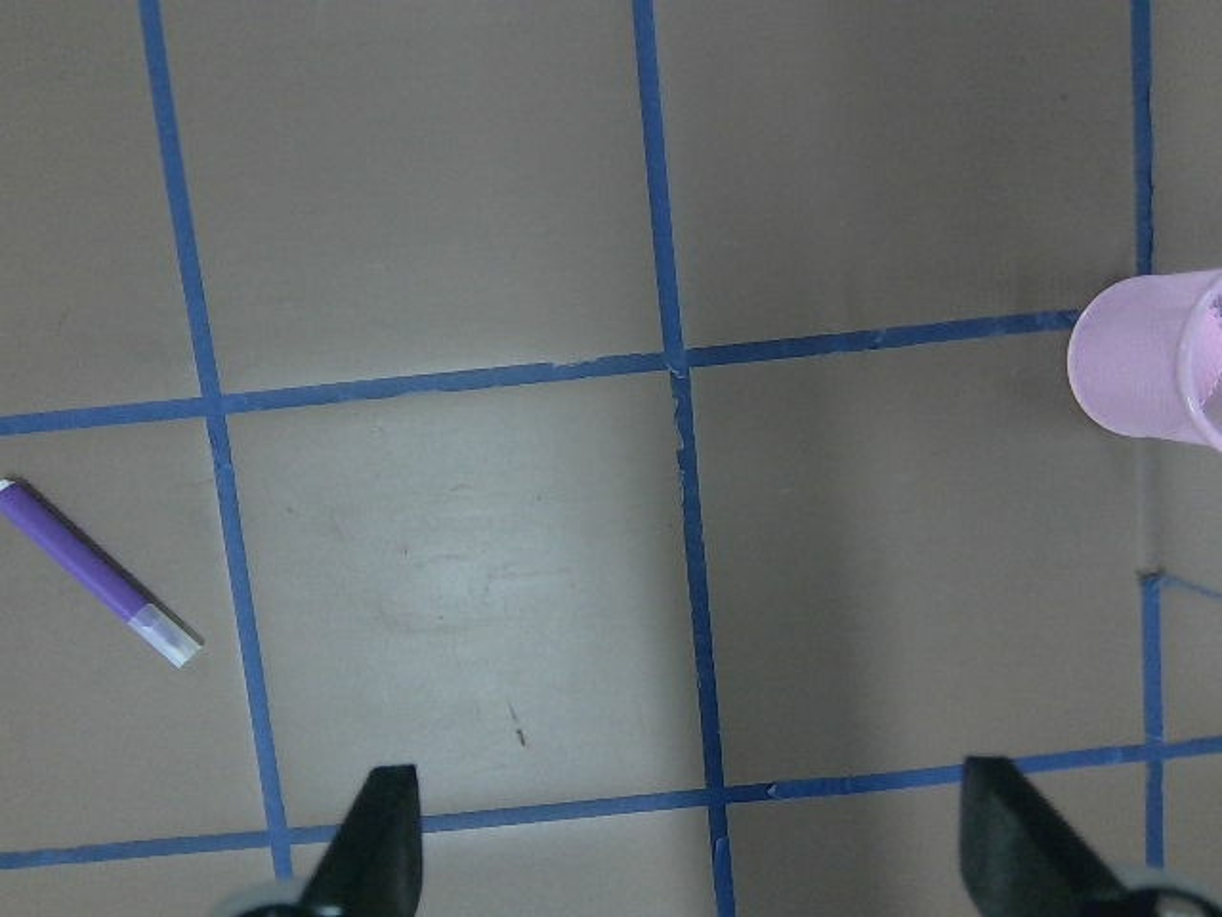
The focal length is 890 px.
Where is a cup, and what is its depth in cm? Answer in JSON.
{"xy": [1150, 356], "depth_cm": 38.3}
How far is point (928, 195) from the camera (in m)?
0.45
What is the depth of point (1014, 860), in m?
0.12
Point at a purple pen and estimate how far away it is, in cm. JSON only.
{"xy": [98, 572], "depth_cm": 46.0}
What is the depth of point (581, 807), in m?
0.49
